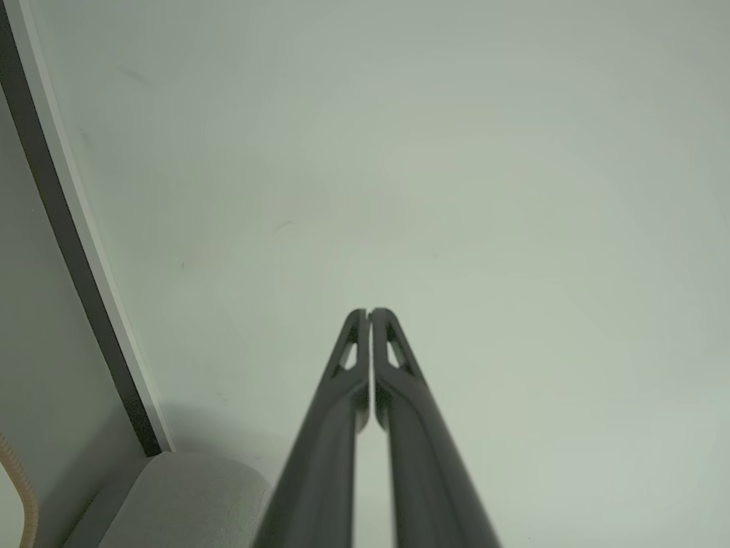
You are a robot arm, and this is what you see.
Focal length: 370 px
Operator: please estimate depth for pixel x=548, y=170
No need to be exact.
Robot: approx. 54 centimetres
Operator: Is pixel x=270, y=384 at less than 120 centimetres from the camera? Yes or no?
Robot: yes
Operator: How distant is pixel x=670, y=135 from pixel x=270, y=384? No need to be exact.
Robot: approx. 77 centimetres
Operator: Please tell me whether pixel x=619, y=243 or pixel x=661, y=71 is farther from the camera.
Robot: pixel x=619, y=243
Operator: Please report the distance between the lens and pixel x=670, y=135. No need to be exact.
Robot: approx. 52 centimetres
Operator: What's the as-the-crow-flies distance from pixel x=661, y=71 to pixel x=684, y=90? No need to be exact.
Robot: approx. 4 centimetres
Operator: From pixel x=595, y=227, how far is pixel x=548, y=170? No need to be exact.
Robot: approx. 12 centimetres
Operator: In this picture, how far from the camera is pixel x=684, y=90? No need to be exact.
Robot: approx. 49 centimetres
